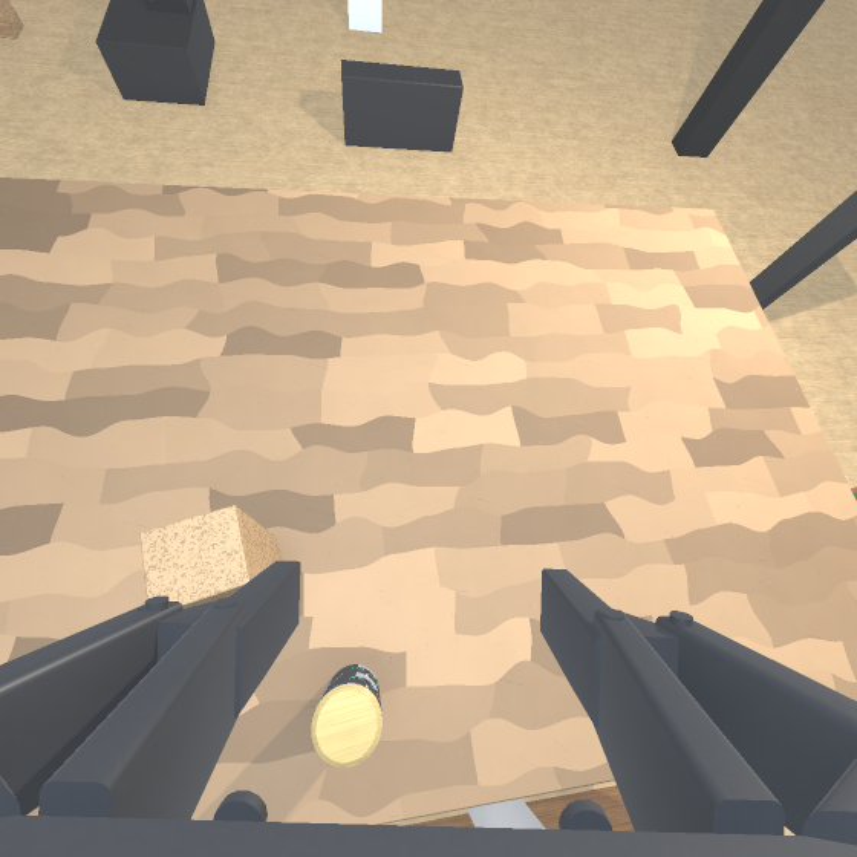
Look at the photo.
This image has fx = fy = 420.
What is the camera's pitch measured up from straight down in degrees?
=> 24
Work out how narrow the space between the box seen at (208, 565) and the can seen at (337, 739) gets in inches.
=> 3.8
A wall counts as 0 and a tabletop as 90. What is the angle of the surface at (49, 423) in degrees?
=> 90
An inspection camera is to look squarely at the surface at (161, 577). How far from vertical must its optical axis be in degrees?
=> 0
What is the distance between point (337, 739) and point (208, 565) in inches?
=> 6.3
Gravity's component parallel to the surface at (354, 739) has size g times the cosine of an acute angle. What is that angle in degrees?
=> 90
